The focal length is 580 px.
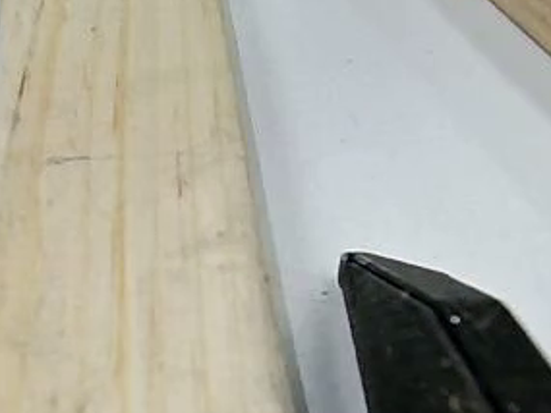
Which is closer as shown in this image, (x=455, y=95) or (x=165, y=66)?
(x=165, y=66)

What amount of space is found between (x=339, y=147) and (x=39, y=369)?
79mm

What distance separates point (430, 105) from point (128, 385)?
95mm

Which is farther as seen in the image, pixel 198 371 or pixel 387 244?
pixel 387 244

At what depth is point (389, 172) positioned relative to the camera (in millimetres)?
123

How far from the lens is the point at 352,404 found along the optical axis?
9.5 centimetres

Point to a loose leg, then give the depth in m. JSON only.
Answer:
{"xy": [118, 230], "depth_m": 0.078}

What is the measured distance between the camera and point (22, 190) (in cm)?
8.1

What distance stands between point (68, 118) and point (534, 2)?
114mm

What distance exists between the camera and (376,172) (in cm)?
12.3

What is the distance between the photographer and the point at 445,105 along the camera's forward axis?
136 mm

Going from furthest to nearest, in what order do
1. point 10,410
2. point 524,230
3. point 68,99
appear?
point 524,230 → point 68,99 → point 10,410

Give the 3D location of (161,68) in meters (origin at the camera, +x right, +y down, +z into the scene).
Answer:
(-0.019, -0.023, 0.097)

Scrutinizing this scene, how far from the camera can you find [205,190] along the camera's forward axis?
84 mm

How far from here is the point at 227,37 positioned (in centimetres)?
10.4

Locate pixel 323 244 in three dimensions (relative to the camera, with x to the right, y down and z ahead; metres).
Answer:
(0.009, 0.007, 0.112)

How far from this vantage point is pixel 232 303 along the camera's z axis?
0.074 meters

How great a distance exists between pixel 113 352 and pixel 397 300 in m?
0.038
